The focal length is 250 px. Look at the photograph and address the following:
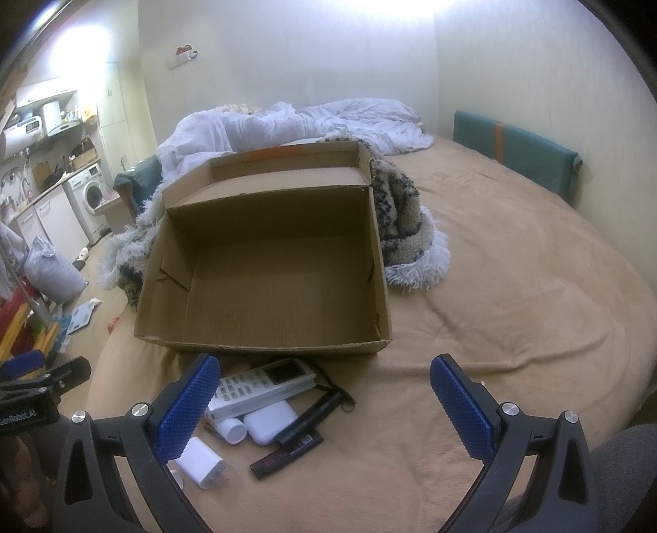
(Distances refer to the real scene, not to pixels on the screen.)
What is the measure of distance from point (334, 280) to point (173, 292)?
0.233 metres

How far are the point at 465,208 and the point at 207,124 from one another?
0.788 meters

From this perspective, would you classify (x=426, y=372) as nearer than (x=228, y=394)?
No

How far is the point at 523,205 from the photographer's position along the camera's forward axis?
579 mm

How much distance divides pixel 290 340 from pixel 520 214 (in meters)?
0.677

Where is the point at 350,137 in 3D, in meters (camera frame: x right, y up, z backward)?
(0.047, 0.298, -0.450)

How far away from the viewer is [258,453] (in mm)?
210

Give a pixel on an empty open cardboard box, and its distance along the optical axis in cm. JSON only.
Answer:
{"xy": [271, 283], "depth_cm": 35.2}

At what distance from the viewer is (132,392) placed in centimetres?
25.3

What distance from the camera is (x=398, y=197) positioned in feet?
1.337

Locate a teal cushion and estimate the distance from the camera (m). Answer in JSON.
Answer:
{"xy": [518, 152], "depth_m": 0.791}

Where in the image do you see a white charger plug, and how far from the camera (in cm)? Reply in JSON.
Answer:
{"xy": [201, 461], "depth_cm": 17.8}

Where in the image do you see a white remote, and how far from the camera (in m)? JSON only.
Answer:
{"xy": [263, 383], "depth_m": 0.243}

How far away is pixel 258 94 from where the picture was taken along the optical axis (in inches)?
50.63

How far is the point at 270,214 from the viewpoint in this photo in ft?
1.057

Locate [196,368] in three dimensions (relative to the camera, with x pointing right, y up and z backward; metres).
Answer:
(-0.054, -0.035, -0.090)

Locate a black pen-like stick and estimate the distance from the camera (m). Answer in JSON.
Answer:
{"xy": [314, 417], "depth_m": 0.230}

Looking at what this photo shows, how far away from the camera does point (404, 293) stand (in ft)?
1.189

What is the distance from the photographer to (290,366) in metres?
0.274

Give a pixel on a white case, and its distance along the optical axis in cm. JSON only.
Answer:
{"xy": [271, 421], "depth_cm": 22.7}

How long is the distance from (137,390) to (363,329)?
330mm

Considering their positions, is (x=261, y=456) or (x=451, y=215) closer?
(x=261, y=456)

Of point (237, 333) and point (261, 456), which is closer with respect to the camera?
point (261, 456)
